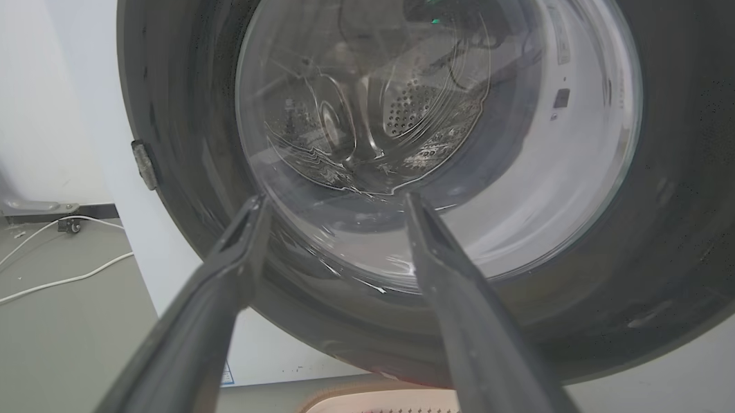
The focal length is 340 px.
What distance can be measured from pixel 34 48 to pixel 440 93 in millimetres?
989

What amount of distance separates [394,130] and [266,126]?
15.2cm

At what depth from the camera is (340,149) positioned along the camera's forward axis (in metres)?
0.41

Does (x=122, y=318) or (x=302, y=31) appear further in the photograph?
(x=122, y=318)

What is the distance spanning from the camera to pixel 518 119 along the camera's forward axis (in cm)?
39.6

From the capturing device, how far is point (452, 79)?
383mm

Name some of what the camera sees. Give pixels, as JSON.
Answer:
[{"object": "white cable", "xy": [6, 297]}]

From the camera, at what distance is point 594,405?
1.931 feet

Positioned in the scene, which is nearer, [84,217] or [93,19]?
[93,19]

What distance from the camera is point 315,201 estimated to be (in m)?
0.42

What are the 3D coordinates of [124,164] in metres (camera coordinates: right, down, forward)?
(-0.249, -0.043, 0.325)

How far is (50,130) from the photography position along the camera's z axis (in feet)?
2.72

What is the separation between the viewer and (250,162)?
0.36m

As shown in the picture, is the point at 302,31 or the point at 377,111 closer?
the point at 302,31

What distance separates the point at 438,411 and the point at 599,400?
32.4 centimetres

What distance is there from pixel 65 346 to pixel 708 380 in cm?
121.9

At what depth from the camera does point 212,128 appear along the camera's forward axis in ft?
1.01

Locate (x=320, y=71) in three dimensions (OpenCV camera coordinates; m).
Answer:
(-0.051, -0.145, 0.354)
